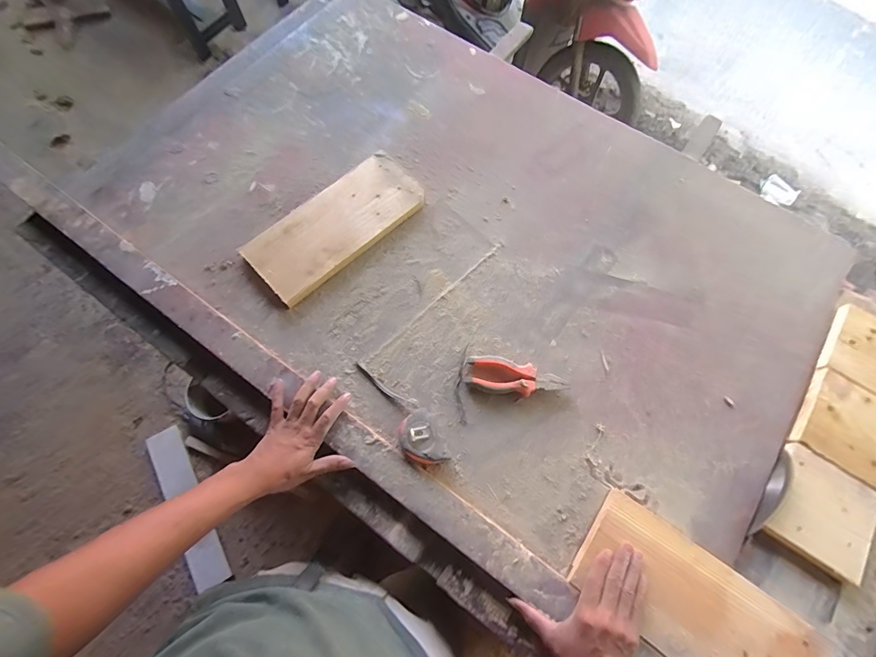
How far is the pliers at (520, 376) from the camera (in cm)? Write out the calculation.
Edges: (461, 369), (568, 387)
Actual size across the line of sight ≈ 17.0 cm
Size in pixels = √((568 - 461)² + (387 - 369)²) = 109 px
Focal length ≈ 410 px
Distance from the camera = focal length · actual size / size in pixels = 410 · 17.0 / 109 = 63.9 cm
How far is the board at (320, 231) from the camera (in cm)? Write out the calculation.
Edges: (263, 282), (405, 171)
Actual size across the line of sight ≈ 31.5 cm
Size in pixels = √((405 - 263)² + (282 - 171)²) = 180 px
Distance from the camera = focal length · actual size / size in pixels = 410 · 31.5 / 180 = 71.8 cm
